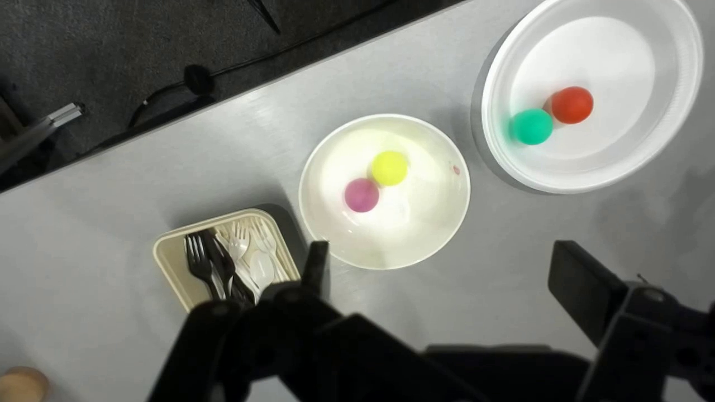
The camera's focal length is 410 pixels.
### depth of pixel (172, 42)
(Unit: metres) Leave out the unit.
1.174

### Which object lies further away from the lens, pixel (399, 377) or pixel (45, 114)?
pixel (45, 114)

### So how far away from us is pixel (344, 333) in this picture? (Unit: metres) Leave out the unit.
0.093

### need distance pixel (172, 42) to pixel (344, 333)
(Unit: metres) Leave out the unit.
1.300

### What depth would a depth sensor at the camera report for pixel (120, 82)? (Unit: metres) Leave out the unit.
1.218

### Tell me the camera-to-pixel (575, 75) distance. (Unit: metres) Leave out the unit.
0.441

